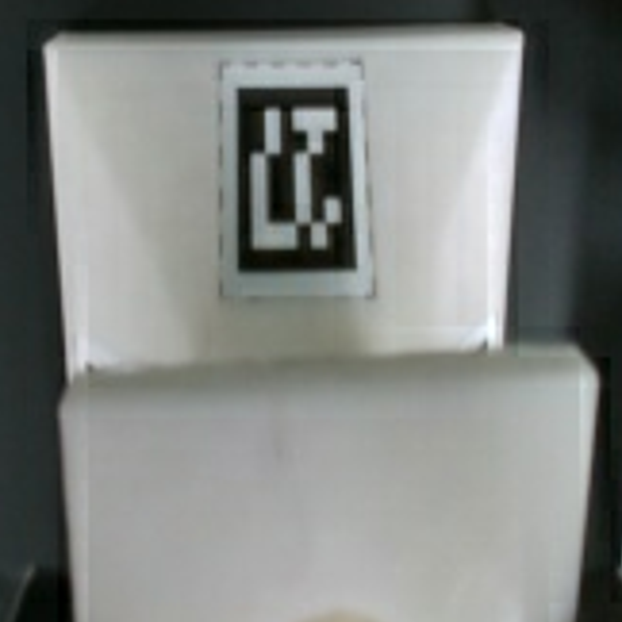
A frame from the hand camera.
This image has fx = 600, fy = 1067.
pixel <585, 170> z distance from camera = 13 cm.
pixel <501, 67> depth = 12 cm.
distance from camera to pixel <382, 32> = 12 cm.
